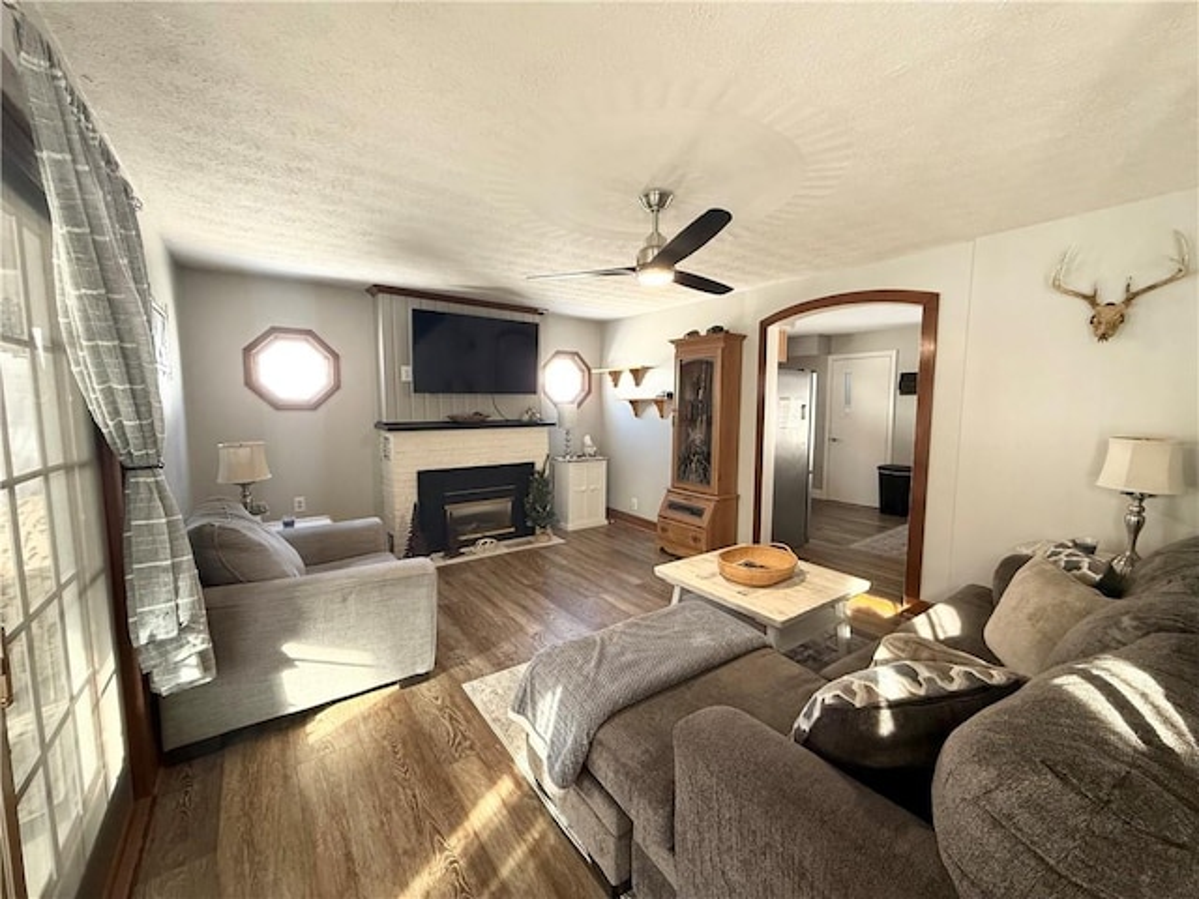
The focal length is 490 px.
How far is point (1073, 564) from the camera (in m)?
1.949
